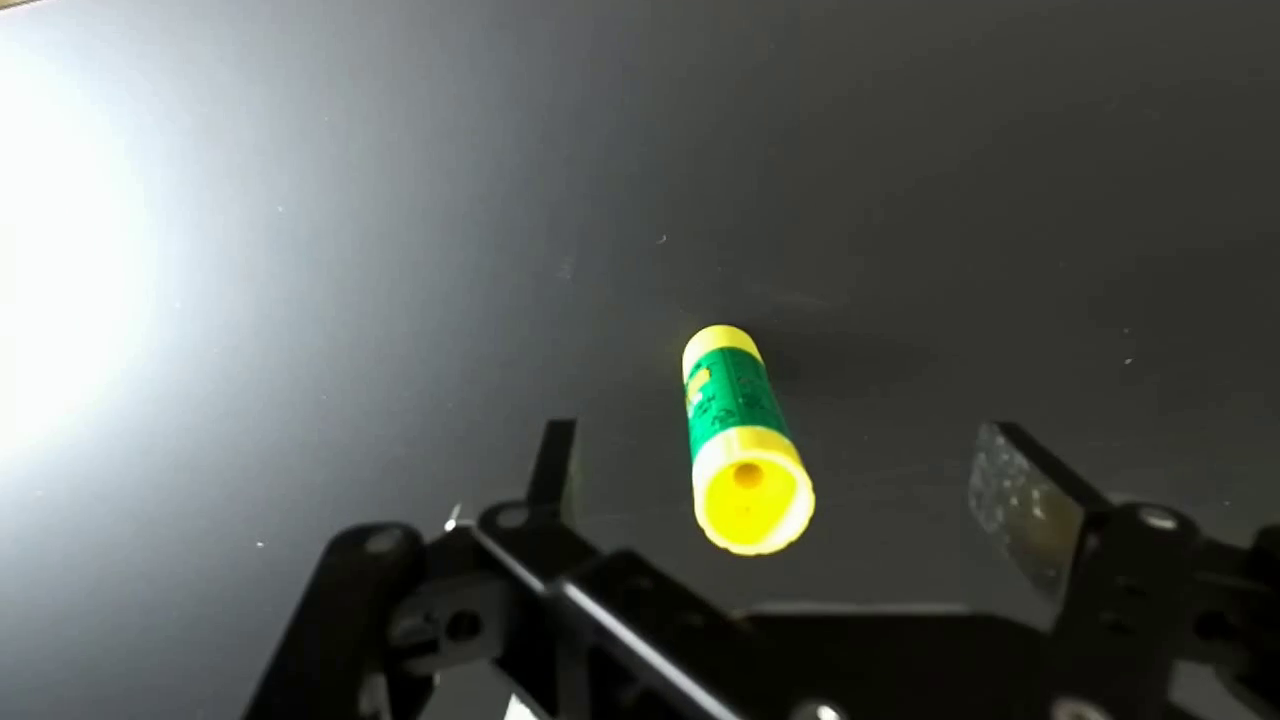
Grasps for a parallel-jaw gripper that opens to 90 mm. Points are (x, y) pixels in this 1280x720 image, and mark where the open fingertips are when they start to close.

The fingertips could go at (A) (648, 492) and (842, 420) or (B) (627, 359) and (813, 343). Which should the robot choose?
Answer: A

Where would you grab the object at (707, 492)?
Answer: [[655, 469], [831, 432]]

